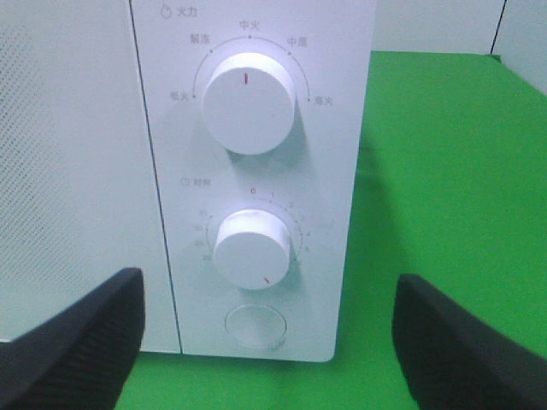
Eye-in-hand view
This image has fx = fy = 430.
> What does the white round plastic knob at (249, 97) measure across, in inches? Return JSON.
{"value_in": 1.4}
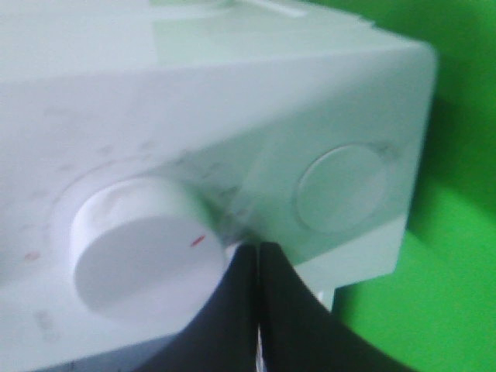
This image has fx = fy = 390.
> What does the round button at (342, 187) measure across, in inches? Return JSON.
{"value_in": 1.2}
